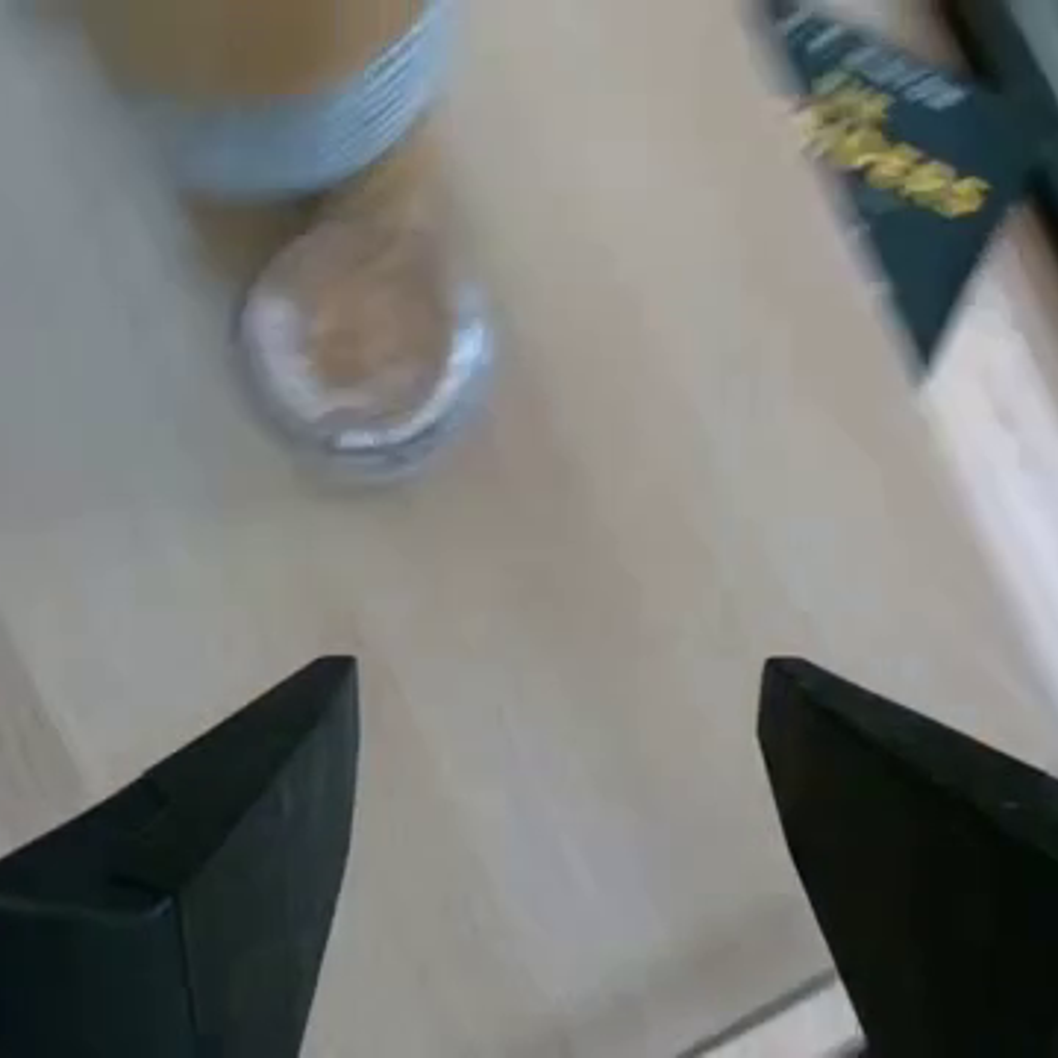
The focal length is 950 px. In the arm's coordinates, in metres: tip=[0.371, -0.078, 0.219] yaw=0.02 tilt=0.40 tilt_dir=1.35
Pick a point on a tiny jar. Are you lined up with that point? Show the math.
Tiny jar: pixel (368, 348)
Spot straight below the gripper: (485, 636)
Error right in the image ≈ -0.025 m
Error up in the image ≈ 0.060 m
Image right, in the arm's axes = (cos(yaw), sin(yaw)) = (cos(0.02), sin(0.02)) = (1.000, 0.020)
Image up, in the arm's axes = (-sin(yaw), cos(yaw)) = (-0.020, 1.000)
Move = error right × image right + error up × image up = -0.025 × (1.000, 0.020) + 0.060 × (-0.020, 1.000) = (-0.026, 0.059) m
Goal = tip + move = (0.371, -0.078) + (-0.026, 0.059) = (0.345, -0.019) m
Length of the move = √((-0.026)² + 0.059²) = 0.064 m
Lined up (within 0.02 m)? 0.064 ≥ 0.02, so no
